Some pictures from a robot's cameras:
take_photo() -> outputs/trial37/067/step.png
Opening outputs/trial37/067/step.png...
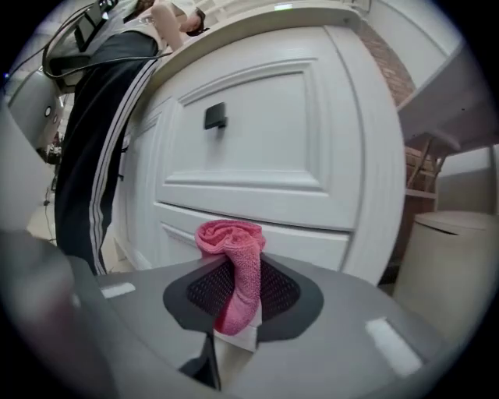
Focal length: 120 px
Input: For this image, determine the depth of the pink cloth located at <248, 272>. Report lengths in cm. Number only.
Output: 8.6
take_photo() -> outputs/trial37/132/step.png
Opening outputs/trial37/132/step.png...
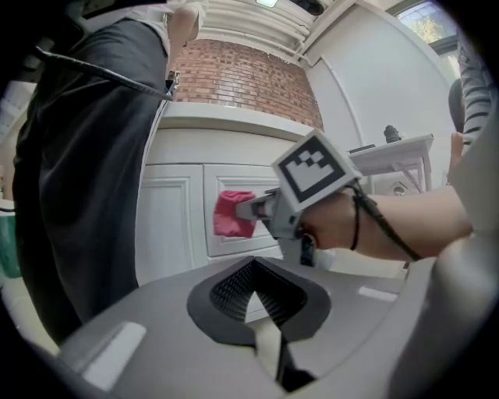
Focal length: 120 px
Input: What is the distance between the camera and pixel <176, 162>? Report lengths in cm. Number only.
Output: 24.0
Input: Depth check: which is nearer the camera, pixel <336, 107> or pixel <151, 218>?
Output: pixel <151, 218>
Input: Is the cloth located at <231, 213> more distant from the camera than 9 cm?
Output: Yep
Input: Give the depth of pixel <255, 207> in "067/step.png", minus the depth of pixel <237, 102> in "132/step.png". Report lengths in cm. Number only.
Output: -65.0
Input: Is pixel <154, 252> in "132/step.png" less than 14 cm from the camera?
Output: Nope
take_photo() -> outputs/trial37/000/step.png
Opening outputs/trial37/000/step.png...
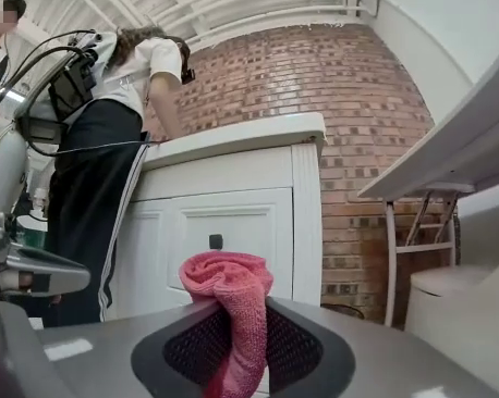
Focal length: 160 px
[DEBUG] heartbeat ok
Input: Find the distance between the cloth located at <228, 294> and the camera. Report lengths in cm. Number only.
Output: 8.0
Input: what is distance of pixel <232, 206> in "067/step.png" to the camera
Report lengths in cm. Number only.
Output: 12.9
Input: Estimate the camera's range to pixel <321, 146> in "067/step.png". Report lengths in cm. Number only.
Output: 9.3
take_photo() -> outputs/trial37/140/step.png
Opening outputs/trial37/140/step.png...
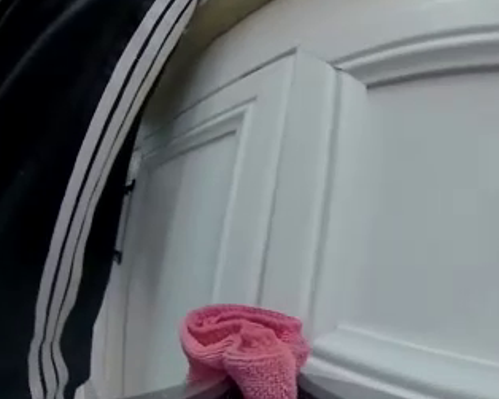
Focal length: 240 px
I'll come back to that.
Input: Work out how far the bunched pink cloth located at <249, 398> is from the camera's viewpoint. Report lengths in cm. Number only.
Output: 7.1
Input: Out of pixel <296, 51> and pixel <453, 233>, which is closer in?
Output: pixel <453, 233>
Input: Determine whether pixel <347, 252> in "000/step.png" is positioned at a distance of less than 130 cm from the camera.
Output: Yep
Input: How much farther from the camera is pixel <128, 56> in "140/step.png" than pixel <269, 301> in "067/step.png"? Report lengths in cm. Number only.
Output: 10.3
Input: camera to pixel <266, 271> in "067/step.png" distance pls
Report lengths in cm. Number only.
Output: 8.3
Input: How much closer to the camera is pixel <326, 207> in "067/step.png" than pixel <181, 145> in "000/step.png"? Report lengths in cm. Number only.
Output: 29.2
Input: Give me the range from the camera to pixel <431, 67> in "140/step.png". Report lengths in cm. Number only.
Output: 9.4
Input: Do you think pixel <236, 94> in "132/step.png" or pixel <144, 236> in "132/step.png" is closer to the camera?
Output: pixel <144, 236> in "132/step.png"
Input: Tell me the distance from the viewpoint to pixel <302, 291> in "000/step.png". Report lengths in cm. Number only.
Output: 26.3
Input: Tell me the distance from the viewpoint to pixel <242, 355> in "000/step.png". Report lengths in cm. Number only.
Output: 7.4
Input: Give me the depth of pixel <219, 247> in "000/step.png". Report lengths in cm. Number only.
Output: 31.6
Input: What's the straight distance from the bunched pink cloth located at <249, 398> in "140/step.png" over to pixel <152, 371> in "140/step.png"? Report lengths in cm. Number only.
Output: 20.5
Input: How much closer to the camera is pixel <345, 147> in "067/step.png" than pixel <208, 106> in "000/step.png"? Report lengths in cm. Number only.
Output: 104.2
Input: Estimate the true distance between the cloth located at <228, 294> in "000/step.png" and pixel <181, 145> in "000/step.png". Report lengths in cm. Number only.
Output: 39.1
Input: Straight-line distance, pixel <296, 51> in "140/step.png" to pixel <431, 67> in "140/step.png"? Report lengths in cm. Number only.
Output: 9.6
